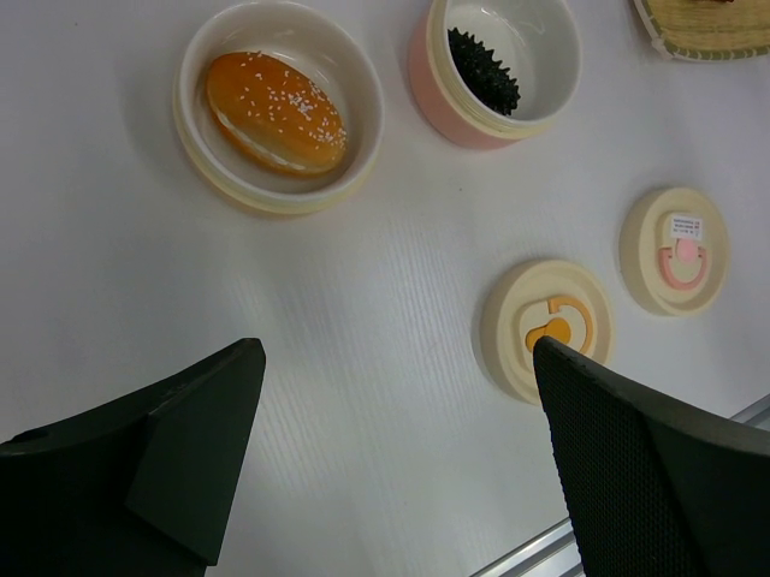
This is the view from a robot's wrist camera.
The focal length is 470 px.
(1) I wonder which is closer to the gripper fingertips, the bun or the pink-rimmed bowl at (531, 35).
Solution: The bun
